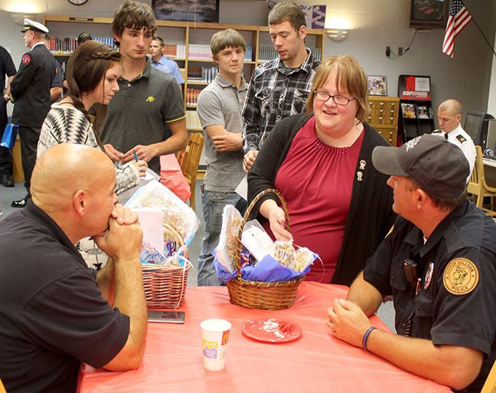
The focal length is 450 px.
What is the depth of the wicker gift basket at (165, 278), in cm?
137.9
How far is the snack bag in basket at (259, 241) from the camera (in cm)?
152.4
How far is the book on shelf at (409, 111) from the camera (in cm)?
804.7
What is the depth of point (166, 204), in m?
1.562
